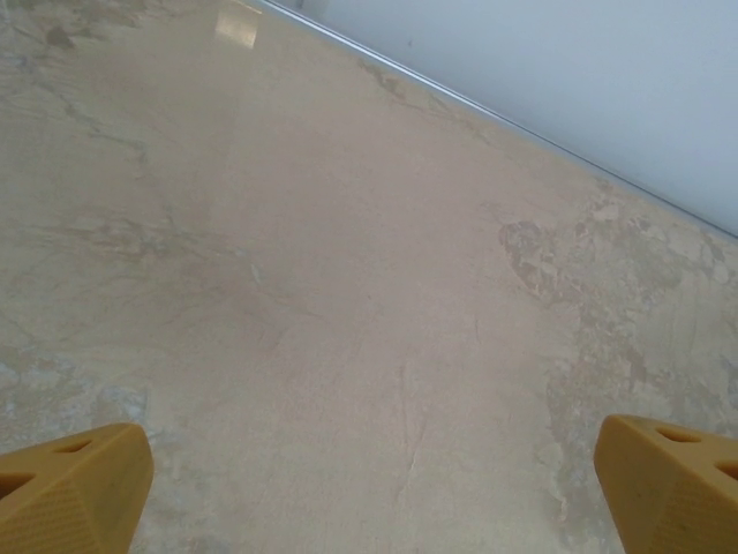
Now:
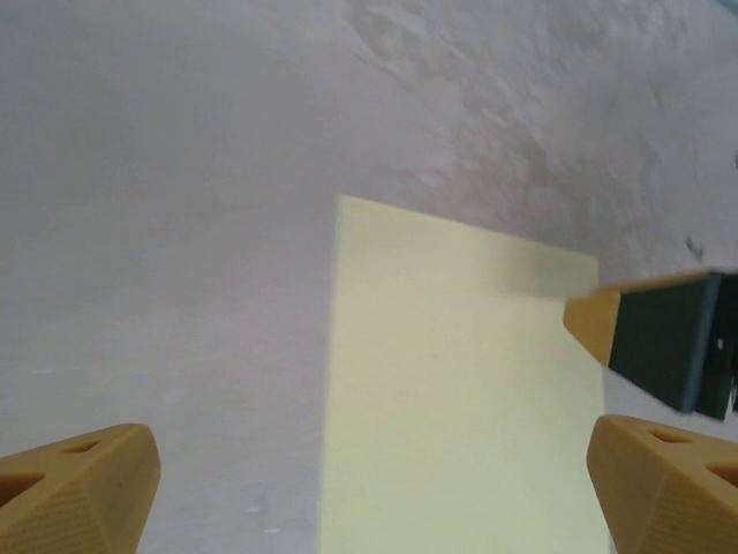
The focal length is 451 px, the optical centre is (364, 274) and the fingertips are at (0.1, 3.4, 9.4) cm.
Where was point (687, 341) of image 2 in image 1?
out of view
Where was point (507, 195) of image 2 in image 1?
[617, 384]
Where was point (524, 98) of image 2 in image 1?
[623, 319]
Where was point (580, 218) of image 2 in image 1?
[677, 411]
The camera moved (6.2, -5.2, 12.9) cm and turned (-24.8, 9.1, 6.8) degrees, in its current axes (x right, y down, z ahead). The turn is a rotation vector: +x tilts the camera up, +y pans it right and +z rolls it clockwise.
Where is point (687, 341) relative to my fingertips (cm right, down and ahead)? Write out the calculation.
Same point in image 1: out of view, so can't triangulate
Depth by eye: about 18.5 cm
Right of the camera: about 13.5 cm
Down from the camera: about 2.8 cm
From the fingertips = (right, down, depth) - fingertips = (13.5, 2.8, 18.5) - (0.1, 3.4, 9.4) = (13.4, -0.6, 9.1) cm
Is that point where the fingertips would close? no
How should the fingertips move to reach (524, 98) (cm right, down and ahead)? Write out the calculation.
Same point in image 1: (623, 319)
Lens distortion: small, but there's too little parallax to triangulate reliably
Depth by eye: about 28.7 cm
Right of the camera: about 10.3 cm
Down from the camera: about -11.3 cm
From the fingertips = (right, down, depth) - fingertips = (10.3, -11.3, 28.7) - (0.1, 3.4, 9.4) = (10.2, -14.7, 19.3) cm
Is that point where the fingertips would close? no
